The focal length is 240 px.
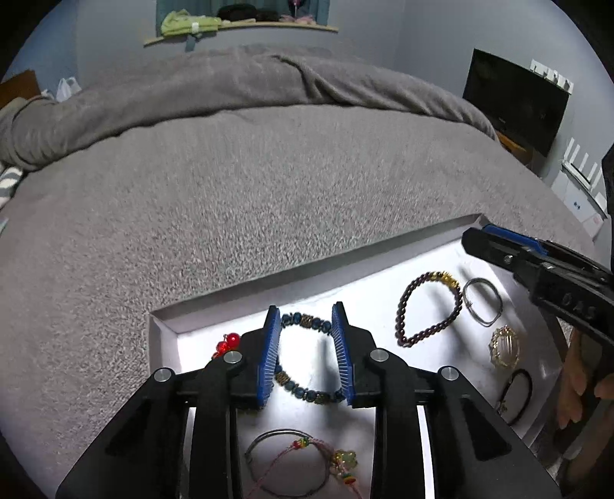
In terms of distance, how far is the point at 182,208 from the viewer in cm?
22.4

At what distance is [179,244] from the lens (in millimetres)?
192

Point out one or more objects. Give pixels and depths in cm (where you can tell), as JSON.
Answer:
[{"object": "pink string bracelet", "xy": [305, 441]}, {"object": "gold filigree ring", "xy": [505, 347]}, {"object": "white shallow tray", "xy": [345, 265], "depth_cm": 15.9}, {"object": "silver bangle", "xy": [482, 301]}, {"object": "blue bead bracelet", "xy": [307, 392]}, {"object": "black hair tie", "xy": [518, 395]}]

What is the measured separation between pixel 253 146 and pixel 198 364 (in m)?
0.297

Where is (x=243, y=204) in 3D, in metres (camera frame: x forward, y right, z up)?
(0.230, -0.064, 0.049)

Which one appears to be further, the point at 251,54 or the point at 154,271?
the point at 251,54

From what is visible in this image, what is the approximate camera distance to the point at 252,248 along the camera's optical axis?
0.196 metres

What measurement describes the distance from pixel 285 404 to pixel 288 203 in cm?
18.2

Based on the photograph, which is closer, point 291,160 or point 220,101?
point 291,160

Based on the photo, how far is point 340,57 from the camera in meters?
0.801

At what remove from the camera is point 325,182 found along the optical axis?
264 millimetres

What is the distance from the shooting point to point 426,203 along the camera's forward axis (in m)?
0.254

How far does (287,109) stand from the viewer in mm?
439

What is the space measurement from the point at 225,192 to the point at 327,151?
0.535 feet

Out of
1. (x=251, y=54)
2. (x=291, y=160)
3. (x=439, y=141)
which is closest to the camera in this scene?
(x=291, y=160)

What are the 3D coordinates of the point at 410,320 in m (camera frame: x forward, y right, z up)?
(0.157, 0.076, -0.049)

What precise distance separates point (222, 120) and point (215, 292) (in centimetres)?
40.6

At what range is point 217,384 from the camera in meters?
0.063
